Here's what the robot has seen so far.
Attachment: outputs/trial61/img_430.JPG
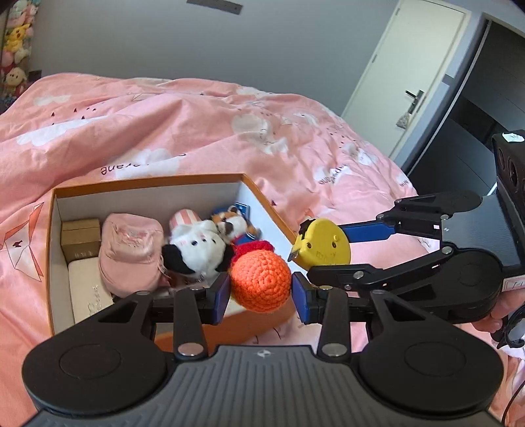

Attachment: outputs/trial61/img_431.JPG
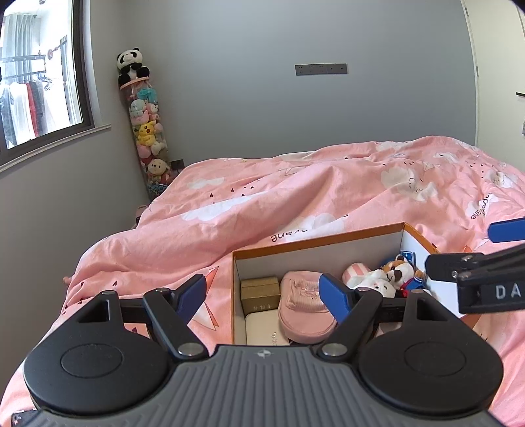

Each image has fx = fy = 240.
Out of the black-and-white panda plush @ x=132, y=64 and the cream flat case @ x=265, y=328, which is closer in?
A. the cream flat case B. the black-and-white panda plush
A.
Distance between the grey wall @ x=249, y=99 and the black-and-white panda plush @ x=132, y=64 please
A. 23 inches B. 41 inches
B.
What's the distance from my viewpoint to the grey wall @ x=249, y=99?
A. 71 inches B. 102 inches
A.
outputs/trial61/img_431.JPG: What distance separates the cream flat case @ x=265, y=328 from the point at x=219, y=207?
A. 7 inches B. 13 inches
B.
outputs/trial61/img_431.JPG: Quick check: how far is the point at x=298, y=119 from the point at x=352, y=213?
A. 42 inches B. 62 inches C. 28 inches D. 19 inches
B.
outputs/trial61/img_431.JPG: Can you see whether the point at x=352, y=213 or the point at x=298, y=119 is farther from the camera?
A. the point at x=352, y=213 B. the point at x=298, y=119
B.
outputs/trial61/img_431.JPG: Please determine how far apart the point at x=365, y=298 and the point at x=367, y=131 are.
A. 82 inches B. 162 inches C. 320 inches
A.
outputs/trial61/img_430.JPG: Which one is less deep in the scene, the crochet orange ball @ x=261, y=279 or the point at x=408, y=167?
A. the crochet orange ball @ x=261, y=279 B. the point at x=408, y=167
A.
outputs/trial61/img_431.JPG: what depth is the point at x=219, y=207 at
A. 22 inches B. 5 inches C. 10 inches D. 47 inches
A.
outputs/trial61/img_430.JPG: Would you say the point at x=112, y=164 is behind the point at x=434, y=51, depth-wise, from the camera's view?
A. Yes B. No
B.
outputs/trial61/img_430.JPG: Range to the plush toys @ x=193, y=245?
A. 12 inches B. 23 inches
A.
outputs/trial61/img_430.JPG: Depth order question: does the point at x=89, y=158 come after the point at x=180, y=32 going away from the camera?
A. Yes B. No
B.
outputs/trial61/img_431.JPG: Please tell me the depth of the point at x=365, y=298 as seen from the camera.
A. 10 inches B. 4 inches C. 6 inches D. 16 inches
B.
